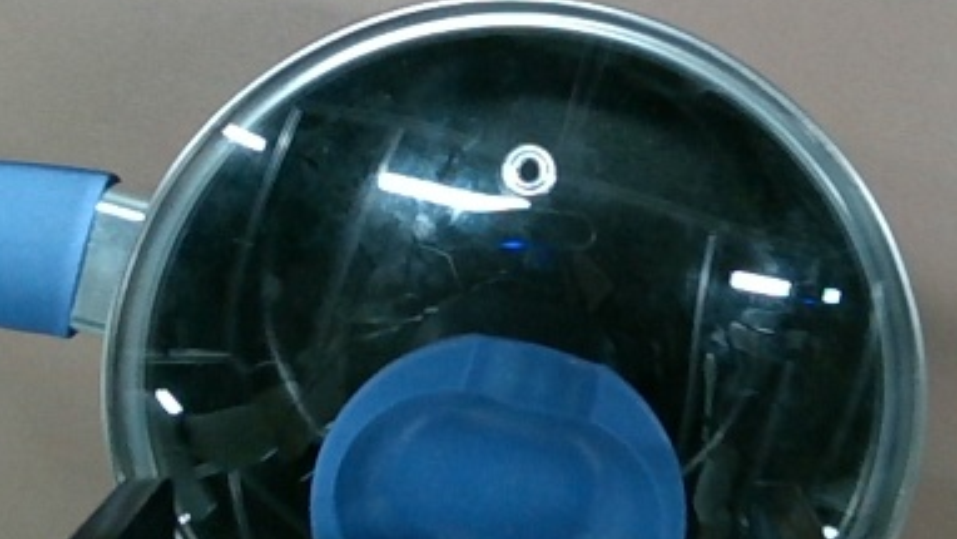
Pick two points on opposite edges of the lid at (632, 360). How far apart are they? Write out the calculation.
Actual size ≈ 17.3 cm
Edge pixels: (109, 356), (920, 363)
Size in the image = √((920 − 109)² + (363 − 356)²) = 811 px
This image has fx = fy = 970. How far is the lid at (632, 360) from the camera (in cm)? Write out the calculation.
Distance = focal length × actual size ÷ size in the image = 970 × 17.3 ÷ 811 = 20.7 cm
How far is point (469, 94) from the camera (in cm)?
19.5
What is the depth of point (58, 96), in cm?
28.3
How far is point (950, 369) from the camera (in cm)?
29.1
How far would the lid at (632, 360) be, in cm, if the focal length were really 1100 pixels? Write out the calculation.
Distance = focal length × actual size ÷ size in the image = 1100 × 17.3 ÷ 811 = 23.5 cm
